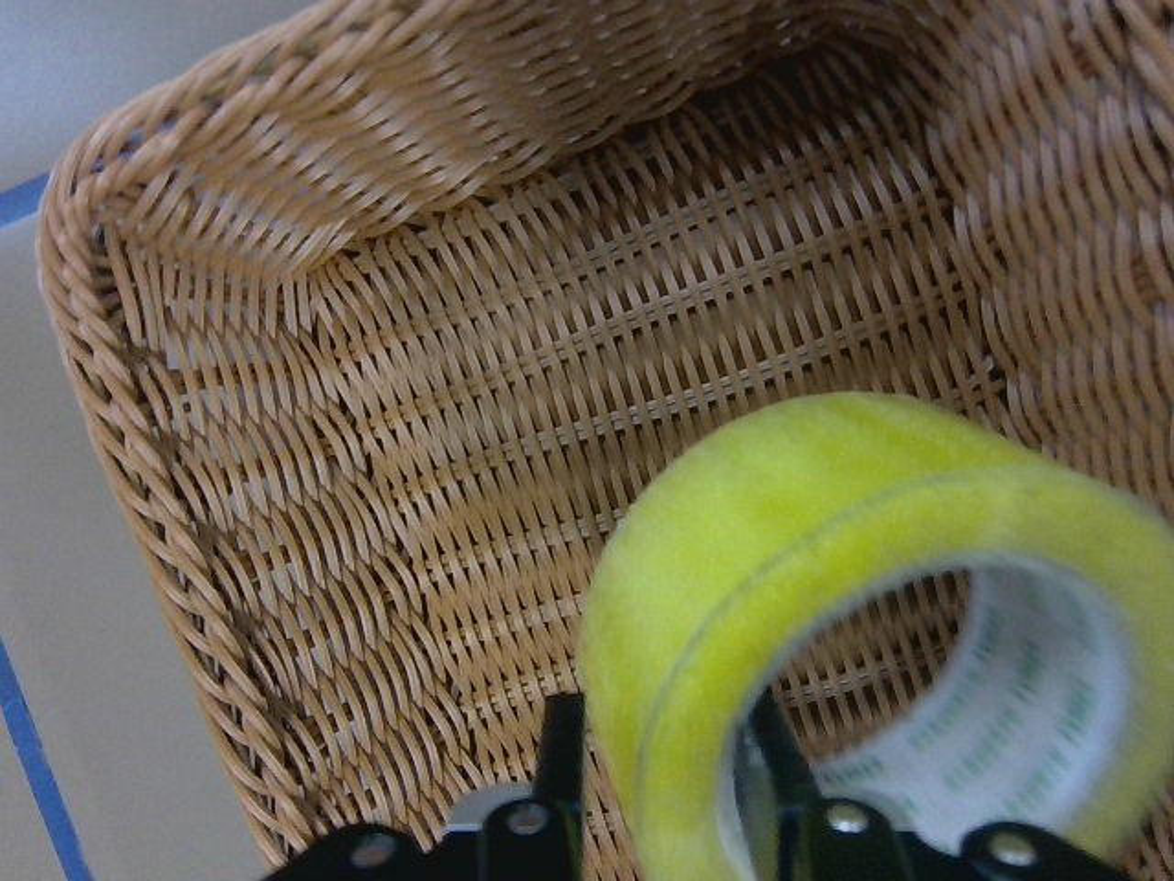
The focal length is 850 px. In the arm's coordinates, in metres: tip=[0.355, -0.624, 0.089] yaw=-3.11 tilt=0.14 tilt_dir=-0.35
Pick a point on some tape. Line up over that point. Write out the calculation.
Tape: pixel (813, 505)
Going straight down, the gripper lands at: (657, 749)
Error right in the image ≈ 0.028 m
Error up in the image ≈ 0.046 m
Image right, in the arm's axes = (cos(yaw), sin(yaw)) = (cos(-3.11), sin(-3.11)) = (-1.000, -0.032)
Image up, in the arm's axes = (-sin(yaw), cos(yaw)) = (0.032, -1.000)
Move = error right * image right + error up * image up = 0.028 * (-1.000, -0.032) + 0.046 * (0.032, -1.000) = (-0.027, -0.047) m
New position = tip + move = (0.355, -0.624) + (-0.027, -0.047) = (0.328, -0.671) m
Length of the move = sqrt((-0.027)^2 + (-0.047)^2) = 0.054 m
Lined up to begin with (within 0.02 m)? 0.054 >= 0.02, so no
